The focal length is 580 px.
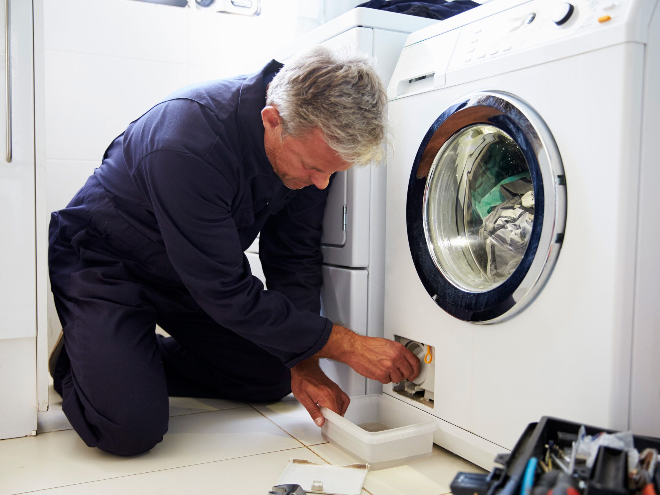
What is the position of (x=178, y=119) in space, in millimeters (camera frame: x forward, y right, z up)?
(1194, -312, 264)

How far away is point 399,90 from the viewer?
1.38 metres

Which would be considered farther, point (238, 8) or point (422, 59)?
point (238, 8)

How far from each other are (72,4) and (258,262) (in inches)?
42.3

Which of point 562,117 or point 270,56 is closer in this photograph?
point 562,117

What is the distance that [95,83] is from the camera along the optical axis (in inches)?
79.4

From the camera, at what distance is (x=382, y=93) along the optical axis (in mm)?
1147

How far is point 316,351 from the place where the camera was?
4.12 ft

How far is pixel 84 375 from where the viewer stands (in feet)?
4.38

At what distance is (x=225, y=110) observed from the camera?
1225 mm

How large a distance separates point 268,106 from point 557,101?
54 cm

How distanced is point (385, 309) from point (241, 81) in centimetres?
64

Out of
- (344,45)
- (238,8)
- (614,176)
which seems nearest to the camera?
(614,176)

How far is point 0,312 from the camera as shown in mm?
1351

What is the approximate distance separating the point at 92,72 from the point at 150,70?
198mm

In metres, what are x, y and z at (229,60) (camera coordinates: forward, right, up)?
(2.21, -0.38, 0.71)

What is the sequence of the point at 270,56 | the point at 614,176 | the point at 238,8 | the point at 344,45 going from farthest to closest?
the point at 238,8, the point at 270,56, the point at 344,45, the point at 614,176

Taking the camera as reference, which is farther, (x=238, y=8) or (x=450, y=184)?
(x=238, y=8)

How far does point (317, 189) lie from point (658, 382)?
830 mm

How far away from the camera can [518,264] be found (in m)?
1.05

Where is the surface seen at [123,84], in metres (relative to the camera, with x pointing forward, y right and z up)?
(2.05, -0.73, 0.58)

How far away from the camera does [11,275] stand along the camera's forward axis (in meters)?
1.36

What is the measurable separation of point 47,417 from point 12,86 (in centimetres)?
85
